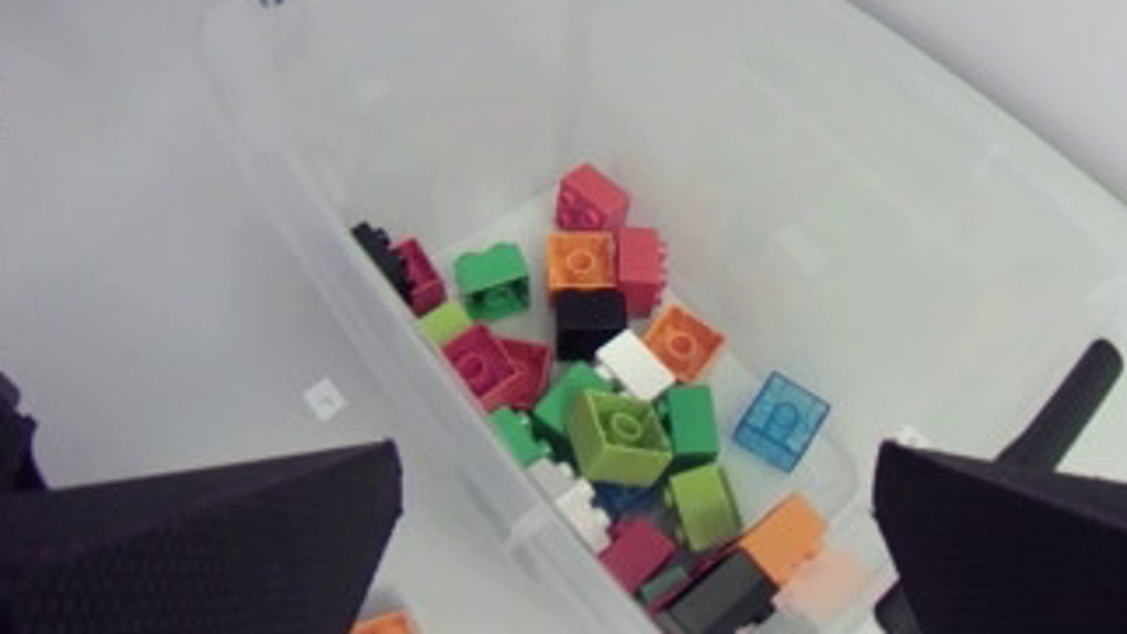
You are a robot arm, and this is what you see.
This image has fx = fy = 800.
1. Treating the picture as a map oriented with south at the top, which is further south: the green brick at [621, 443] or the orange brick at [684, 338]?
The orange brick
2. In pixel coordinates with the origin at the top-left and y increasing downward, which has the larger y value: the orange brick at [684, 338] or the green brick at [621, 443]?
The green brick
